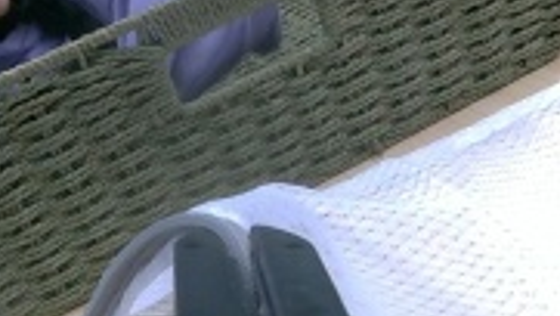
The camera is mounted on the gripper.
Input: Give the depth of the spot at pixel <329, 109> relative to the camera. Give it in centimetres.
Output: 35.1
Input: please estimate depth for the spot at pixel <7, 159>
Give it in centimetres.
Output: 27.9
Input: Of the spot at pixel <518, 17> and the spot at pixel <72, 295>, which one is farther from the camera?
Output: spot at pixel <518, 17>
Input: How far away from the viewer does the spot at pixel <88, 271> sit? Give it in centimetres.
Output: 31.6
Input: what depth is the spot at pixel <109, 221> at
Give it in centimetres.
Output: 31.4
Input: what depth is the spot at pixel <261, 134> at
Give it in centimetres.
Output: 33.8
